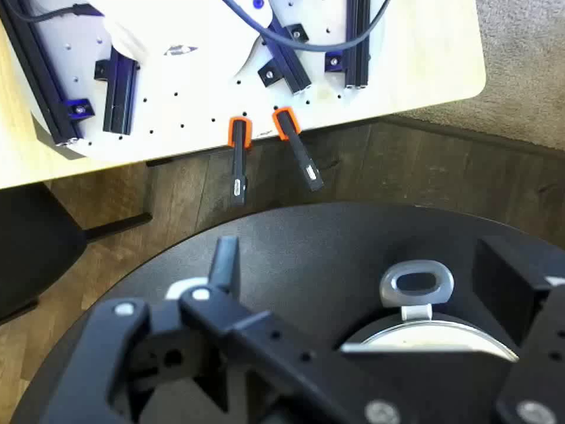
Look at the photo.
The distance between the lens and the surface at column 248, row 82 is 54cm.
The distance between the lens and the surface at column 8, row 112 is 55cm.
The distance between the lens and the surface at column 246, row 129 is 54cm.
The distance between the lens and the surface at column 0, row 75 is 55cm.
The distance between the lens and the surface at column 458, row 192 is 142cm.
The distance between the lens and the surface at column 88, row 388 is 8cm.
